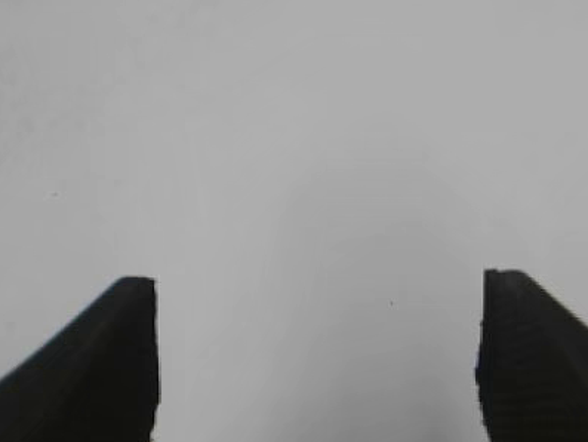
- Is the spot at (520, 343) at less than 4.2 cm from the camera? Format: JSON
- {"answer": false}
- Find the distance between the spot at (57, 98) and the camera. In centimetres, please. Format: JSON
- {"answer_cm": 44.9}
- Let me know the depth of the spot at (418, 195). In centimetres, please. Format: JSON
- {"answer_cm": 40.9}
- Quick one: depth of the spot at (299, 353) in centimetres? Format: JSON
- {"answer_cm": 36.0}
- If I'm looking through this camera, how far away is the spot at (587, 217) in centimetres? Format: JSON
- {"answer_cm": 39.9}
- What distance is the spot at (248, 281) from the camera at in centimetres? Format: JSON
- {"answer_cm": 38.2}
